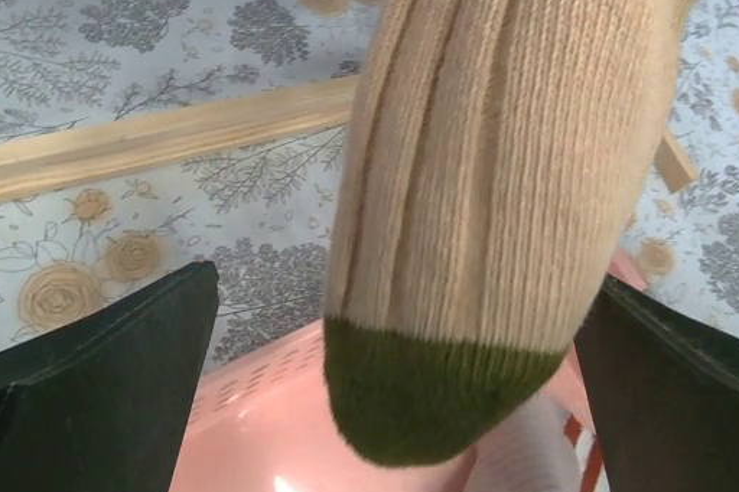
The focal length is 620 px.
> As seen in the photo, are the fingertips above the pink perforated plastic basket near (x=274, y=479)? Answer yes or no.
Yes.
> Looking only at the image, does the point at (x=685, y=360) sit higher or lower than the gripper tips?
Lower.
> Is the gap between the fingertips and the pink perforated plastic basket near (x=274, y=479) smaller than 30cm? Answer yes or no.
Yes.
